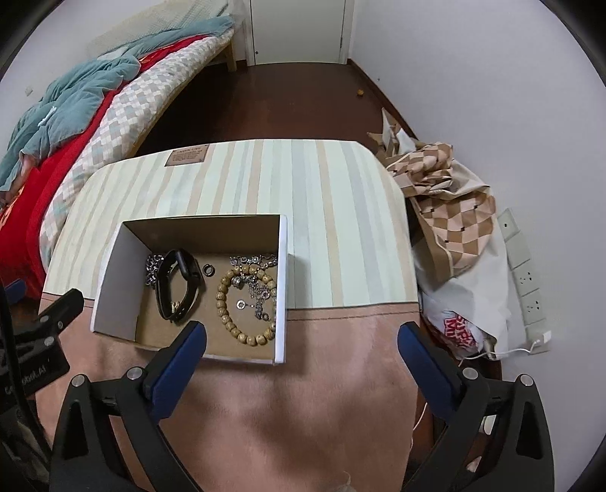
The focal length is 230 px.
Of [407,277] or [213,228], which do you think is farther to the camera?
[407,277]

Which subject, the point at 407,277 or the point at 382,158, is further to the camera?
the point at 382,158

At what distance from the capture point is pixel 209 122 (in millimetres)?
1119

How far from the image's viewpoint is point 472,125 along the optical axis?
1.875ft

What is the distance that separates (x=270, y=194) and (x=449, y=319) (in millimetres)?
560

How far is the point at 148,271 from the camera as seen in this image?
0.770 feet

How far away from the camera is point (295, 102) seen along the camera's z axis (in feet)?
3.99

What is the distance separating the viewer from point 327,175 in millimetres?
310

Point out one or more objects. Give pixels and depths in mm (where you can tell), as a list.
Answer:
- silver chain [151,268]
- small dark ring [207,270]
- wooden bead bracelet [242,302]
- checked brown-and-cream cloth [450,211]: 588 mm
- black watch [177,284]: 238 mm

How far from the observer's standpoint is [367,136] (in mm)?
1081

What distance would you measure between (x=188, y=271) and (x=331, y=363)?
6.58 inches

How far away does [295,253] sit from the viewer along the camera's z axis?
26.0 cm

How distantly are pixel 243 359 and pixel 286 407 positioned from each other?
0.09 m

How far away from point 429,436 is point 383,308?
66.1 cm

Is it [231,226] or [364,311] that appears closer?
[231,226]

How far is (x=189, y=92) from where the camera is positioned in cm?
134.0

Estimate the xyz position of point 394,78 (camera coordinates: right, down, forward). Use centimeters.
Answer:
(55.7, -107.7, 102.0)

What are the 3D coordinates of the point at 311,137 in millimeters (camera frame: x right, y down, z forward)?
(51, -596, 1051)
